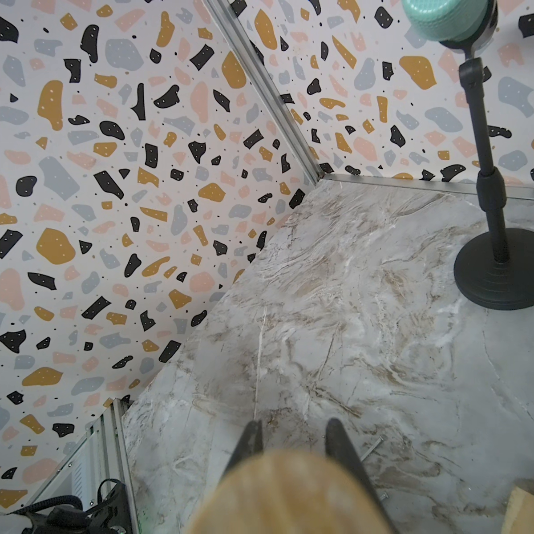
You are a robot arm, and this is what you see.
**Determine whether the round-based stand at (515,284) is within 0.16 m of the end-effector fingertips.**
nope

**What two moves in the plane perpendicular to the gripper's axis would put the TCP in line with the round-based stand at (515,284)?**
right: 0.263 m, then down: 0.092 m

